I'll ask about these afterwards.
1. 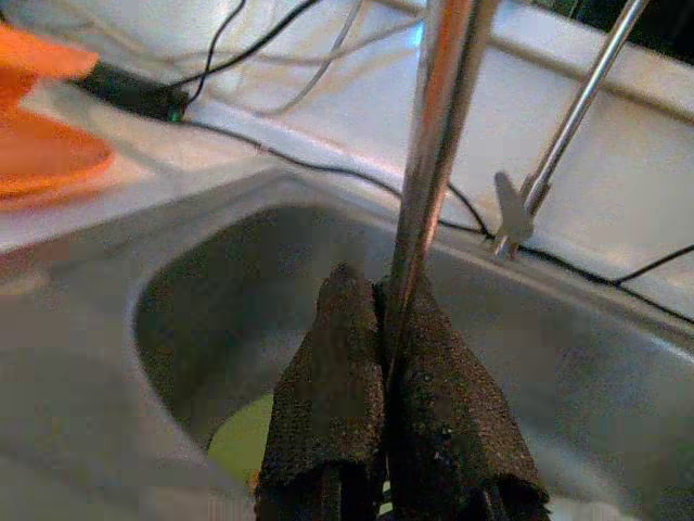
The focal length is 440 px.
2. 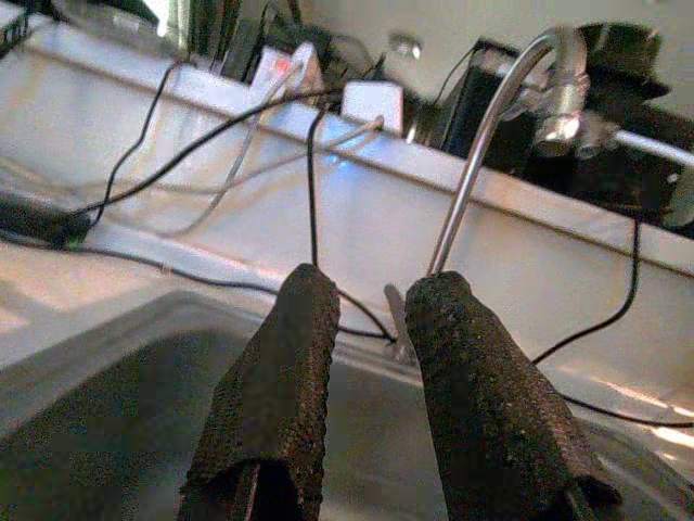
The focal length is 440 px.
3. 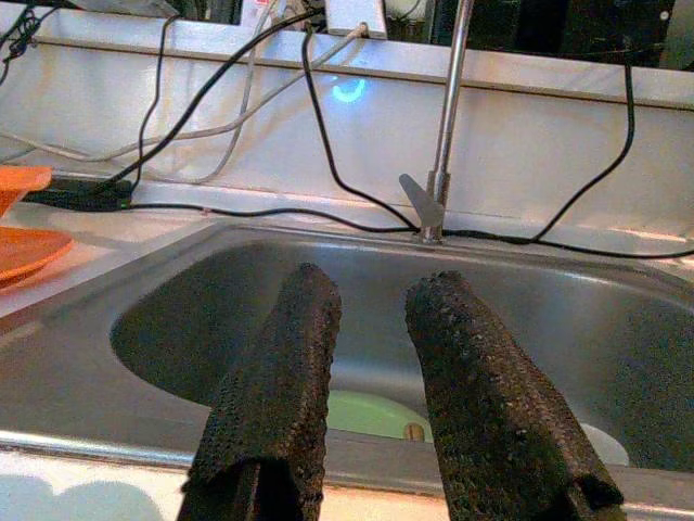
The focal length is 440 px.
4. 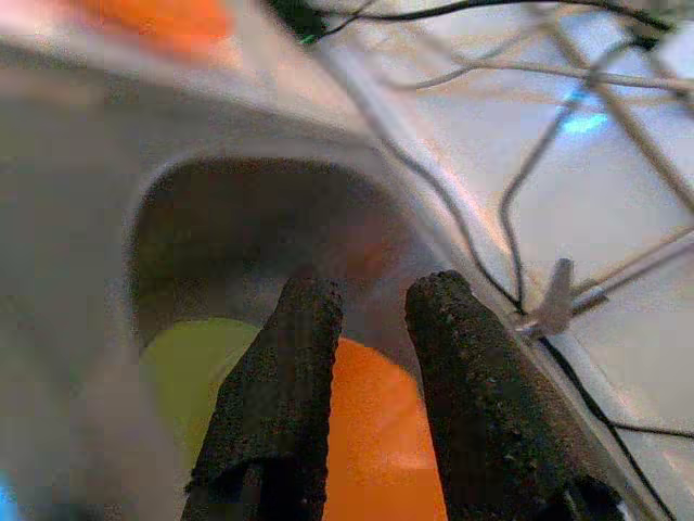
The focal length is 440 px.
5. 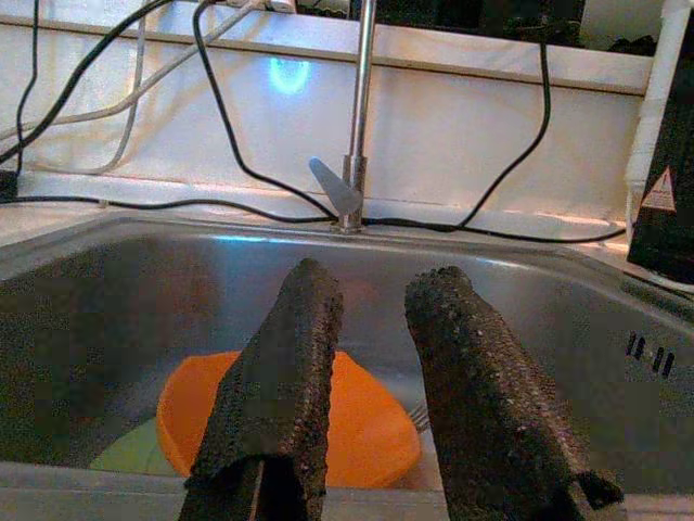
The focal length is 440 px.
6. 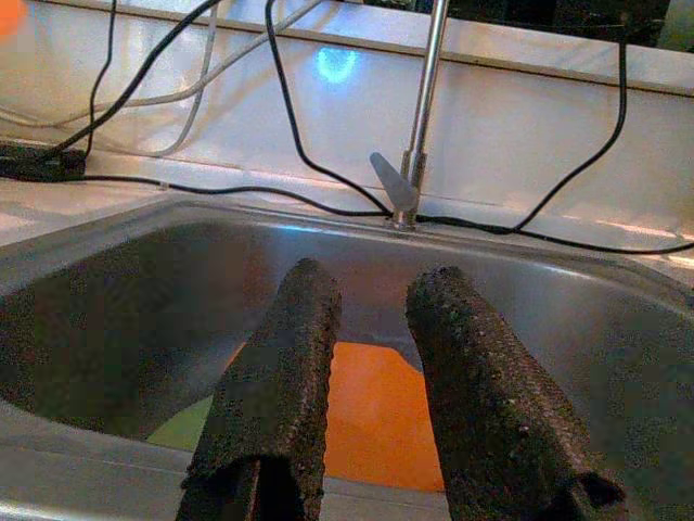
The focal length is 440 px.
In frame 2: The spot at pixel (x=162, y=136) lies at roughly 49.7cm from the camera.
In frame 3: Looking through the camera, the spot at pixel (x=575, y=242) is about 57.5cm away.
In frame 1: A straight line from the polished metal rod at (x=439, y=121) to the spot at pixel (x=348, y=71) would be 46.0cm long.
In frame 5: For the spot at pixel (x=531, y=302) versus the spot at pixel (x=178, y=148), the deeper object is the spot at pixel (x=178, y=148).
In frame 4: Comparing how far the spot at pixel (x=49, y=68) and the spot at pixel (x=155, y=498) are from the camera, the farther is the spot at pixel (x=49, y=68).
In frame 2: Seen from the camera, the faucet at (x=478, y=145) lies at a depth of 43.8cm.
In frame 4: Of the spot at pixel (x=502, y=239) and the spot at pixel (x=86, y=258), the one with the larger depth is the spot at pixel (x=502, y=239).
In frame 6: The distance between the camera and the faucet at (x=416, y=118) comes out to 47.0cm.
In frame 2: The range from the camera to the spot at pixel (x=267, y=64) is 52.4cm.
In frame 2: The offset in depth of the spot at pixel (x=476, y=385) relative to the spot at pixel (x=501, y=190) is -41.8cm.
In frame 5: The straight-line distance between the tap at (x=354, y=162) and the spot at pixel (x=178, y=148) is 21.5cm.
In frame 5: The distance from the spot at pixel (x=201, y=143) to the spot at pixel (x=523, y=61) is 38.7cm.
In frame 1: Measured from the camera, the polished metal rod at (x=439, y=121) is 5.1cm away.
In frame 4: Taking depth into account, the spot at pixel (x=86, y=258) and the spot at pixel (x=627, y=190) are 47.4cm apart.
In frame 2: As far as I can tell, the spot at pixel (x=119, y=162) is 49.6cm from the camera.
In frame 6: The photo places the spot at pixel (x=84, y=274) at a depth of 27.7cm.
